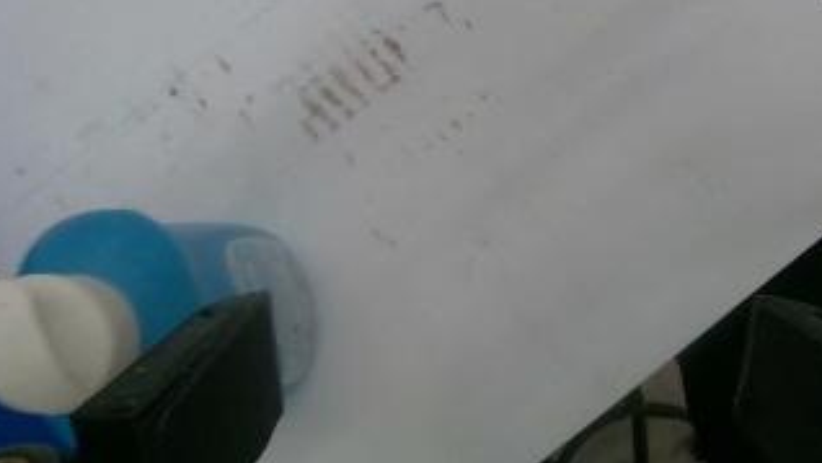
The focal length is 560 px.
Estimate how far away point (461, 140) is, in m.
0.319
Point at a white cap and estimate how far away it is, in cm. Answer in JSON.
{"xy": [50, 332], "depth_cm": 12.2}
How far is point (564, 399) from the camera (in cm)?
32.8
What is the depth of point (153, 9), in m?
0.308
